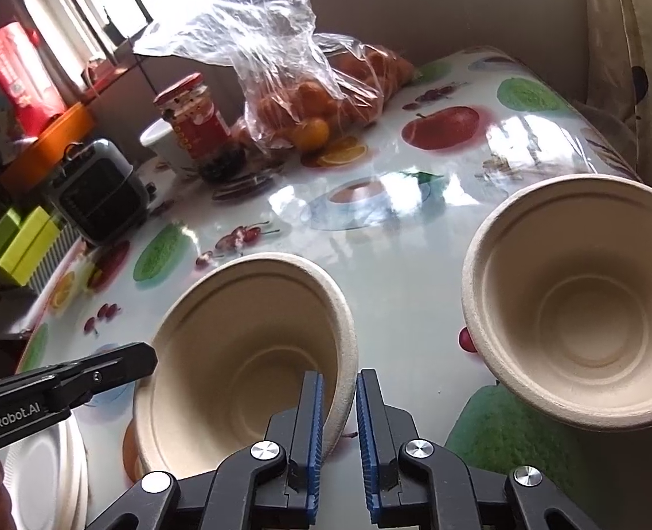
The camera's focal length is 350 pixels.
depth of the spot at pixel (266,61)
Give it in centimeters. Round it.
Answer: 37 centimeters
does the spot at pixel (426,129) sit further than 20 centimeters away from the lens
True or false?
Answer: true
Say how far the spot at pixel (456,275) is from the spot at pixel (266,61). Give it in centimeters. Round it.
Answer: 33 centimeters
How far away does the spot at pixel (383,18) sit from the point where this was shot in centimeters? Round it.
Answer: 46 centimeters
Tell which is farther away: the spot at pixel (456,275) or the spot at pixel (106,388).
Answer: the spot at pixel (456,275)
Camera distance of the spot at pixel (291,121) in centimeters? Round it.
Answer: 37 centimeters
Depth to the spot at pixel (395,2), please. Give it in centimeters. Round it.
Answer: 44 centimeters
